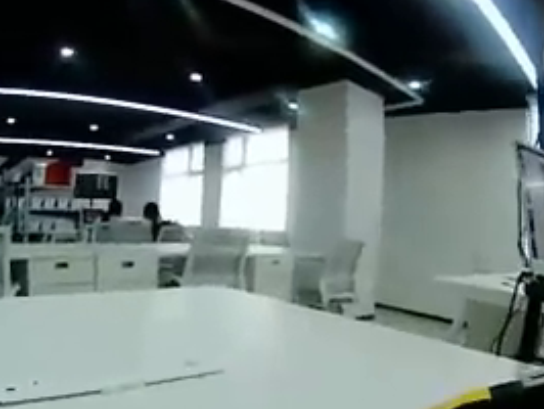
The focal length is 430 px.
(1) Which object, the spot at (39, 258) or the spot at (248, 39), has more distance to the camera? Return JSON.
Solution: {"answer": "spot at (248, 39)"}
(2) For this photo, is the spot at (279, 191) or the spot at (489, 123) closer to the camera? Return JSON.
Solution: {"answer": "spot at (489, 123)"}
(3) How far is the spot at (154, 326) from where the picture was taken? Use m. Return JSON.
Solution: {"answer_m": 0.73}
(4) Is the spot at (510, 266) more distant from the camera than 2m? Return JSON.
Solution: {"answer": true}
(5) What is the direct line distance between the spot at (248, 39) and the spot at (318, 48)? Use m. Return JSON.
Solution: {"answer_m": 0.73}
